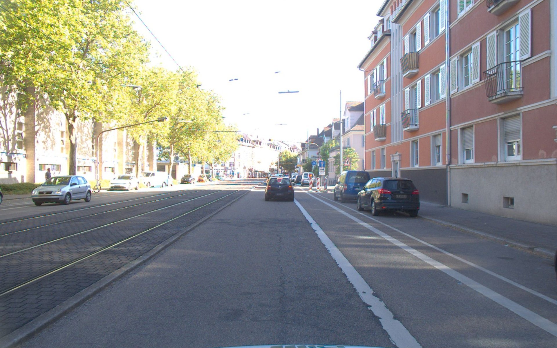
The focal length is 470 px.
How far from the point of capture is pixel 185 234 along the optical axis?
11.7m

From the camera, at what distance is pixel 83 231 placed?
1151 cm

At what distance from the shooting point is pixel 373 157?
4003 cm

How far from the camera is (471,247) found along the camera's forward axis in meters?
10.5

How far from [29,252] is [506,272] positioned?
8346mm

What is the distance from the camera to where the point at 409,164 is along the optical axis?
2888 cm

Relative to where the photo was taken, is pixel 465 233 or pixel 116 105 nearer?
pixel 465 233

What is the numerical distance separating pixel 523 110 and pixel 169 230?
1195 centimetres

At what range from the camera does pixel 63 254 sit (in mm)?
8110

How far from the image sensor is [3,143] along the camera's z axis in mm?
34935

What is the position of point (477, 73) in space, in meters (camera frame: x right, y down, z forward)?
(7.87, -3.79, 18.97)

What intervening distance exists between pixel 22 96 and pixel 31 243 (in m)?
26.9

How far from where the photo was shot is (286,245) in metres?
10.4

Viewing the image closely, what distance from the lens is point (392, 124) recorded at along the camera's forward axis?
3273 cm

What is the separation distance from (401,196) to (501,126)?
4339 mm

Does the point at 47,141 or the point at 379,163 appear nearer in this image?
the point at 379,163

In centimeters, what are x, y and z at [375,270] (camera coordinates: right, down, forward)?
(153, 156, 776)

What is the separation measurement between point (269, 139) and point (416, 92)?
33670mm

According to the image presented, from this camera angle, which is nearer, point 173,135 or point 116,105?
point 116,105

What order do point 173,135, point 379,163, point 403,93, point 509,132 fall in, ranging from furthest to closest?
point 173,135, point 379,163, point 403,93, point 509,132

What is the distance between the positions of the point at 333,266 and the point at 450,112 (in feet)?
52.8

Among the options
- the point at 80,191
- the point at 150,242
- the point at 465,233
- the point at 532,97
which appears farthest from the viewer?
the point at 80,191

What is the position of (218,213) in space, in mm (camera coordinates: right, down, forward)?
(-2500, 1548, 17992)
